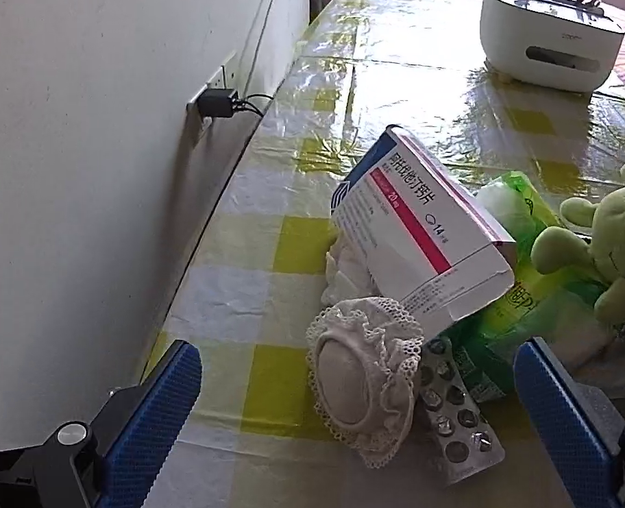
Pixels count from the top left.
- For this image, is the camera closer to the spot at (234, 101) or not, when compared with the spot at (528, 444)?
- No.
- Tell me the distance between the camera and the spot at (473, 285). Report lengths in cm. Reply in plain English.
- Depth: 17.8 cm.
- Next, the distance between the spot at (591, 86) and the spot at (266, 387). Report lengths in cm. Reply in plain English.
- roughly 56.9 cm
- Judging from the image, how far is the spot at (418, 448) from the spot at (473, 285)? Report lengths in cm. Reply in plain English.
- Roughly 9.3 cm.
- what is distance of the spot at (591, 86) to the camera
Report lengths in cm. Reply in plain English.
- About 46.6 cm from the camera.
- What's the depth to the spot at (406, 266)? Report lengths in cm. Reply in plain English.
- Depth: 21.3 cm.
